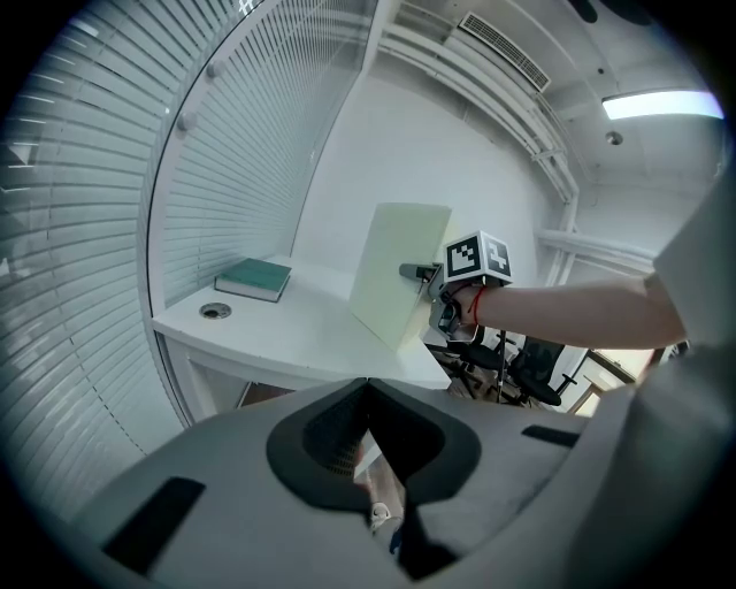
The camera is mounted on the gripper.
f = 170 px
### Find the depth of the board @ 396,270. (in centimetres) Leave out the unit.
38.4

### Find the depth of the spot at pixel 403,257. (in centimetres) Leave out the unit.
37.1

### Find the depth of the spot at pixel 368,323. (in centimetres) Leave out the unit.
44.6

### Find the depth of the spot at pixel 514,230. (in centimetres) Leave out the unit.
172.8

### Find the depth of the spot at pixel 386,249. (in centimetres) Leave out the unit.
41.1

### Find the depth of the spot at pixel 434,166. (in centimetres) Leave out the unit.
132.9

